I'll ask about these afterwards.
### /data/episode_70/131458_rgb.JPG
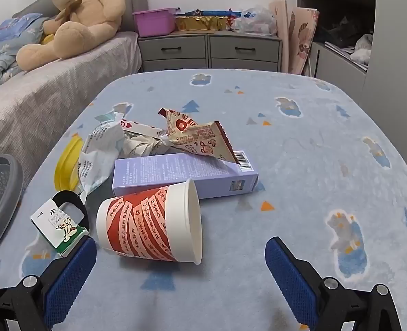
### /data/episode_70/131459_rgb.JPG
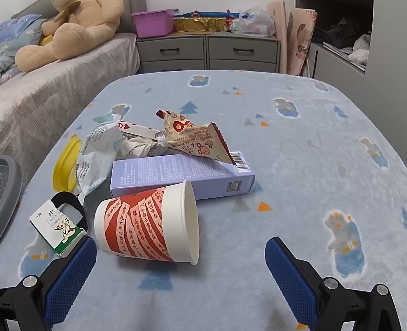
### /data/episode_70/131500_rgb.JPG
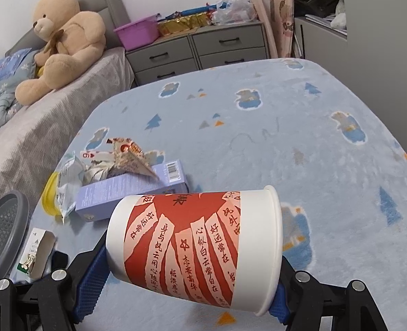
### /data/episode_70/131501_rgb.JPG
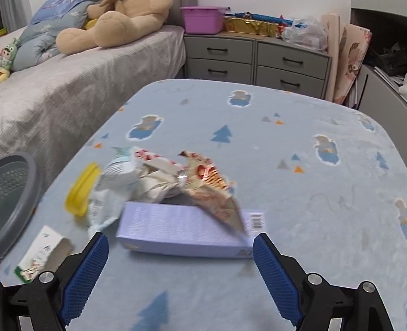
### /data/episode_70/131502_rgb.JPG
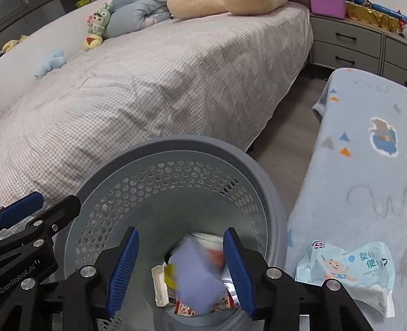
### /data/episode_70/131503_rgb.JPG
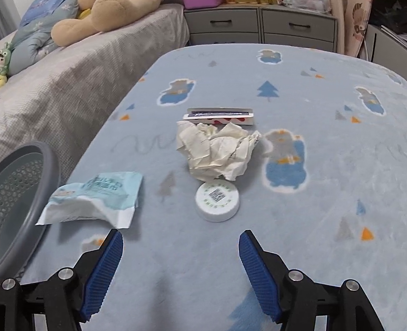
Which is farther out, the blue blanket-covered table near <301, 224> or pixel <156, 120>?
Pixel <156, 120>.

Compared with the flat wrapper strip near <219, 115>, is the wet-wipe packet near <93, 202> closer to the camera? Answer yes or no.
Yes.

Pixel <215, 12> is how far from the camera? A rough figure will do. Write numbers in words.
One hundred three centimetres.

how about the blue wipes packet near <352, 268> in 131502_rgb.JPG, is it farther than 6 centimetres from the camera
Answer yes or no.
Yes.

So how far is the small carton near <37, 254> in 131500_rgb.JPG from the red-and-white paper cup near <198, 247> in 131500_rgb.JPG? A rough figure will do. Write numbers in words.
Twenty-nine centimetres.

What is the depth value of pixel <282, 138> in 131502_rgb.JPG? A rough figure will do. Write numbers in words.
Eighty-eight centimetres.

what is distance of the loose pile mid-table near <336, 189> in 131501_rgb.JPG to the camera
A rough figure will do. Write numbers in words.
Twenty-eight centimetres.

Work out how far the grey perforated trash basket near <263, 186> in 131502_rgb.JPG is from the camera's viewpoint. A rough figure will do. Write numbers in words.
Nineteen centimetres.

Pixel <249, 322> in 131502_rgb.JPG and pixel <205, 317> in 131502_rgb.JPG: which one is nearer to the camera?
Pixel <249, 322> in 131502_rgb.JPG.

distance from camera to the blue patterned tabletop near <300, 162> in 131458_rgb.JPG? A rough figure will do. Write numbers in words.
Twenty-eight centimetres.

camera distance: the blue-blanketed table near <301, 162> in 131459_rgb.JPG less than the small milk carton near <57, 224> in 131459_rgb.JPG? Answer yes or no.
No.

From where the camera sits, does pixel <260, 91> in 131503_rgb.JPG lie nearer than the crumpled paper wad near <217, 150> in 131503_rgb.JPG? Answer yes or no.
No.

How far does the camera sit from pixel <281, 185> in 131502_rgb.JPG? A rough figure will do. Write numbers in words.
Seventy-two centimetres.

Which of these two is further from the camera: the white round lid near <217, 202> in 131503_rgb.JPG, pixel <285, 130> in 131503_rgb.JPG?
Pixel <285, 130> in 131503_rgb.JPG.

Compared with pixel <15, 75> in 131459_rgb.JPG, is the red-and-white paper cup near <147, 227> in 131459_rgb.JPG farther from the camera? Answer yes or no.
No.

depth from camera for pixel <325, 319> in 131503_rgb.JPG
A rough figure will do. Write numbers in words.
Eleven centimetres.

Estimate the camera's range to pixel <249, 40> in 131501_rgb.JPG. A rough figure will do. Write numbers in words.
One hundred nine centimetres.

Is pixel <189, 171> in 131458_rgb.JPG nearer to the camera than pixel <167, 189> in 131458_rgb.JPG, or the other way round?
Pixel <167, 189> in 131458_rgb.JPG.

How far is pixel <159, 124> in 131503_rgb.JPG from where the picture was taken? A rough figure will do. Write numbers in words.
Twenty-eight centimetres.

